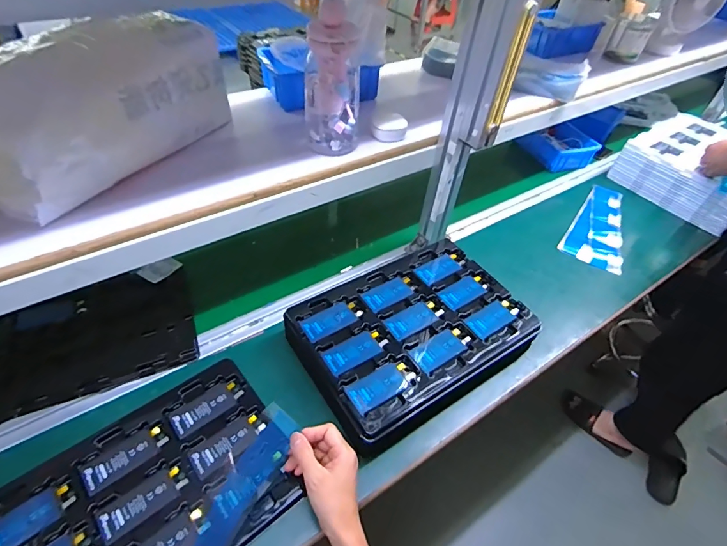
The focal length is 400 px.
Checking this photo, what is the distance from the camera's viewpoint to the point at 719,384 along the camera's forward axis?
0.92m

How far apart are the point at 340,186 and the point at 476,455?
90.3 centimetres

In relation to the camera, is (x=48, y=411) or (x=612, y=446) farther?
(x=612, y=446)

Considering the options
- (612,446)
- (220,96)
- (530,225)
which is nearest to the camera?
(220,96)

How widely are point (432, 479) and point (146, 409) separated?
2.740ft

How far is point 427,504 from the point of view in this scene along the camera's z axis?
1.09 m

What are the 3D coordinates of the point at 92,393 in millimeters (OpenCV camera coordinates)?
(-376, 167, 558)

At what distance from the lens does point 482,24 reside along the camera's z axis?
51.8cm

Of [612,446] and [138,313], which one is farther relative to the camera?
[612,446]

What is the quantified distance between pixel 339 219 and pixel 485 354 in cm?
63.8

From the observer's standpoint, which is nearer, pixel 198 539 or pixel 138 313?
pixel 198 539

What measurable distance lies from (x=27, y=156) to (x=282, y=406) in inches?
15.99

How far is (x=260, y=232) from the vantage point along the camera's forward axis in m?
0.77

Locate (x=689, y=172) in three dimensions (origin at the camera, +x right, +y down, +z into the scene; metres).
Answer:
(0.722, -0.221, 0.889)

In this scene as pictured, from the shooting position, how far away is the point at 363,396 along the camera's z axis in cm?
52.1

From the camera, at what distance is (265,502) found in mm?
476

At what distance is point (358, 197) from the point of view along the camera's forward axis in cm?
109.3

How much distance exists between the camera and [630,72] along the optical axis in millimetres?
892

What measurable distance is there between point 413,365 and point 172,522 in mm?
341

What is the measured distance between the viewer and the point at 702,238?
0.89m

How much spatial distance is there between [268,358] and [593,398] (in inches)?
49.81

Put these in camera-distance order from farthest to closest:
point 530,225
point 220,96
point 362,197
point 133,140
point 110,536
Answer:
point 362,197 → point 530,225 → point 220,96 → point 133,140 → point 110,536

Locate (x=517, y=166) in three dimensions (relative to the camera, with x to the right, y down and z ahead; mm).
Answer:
(492, -341, 1287)
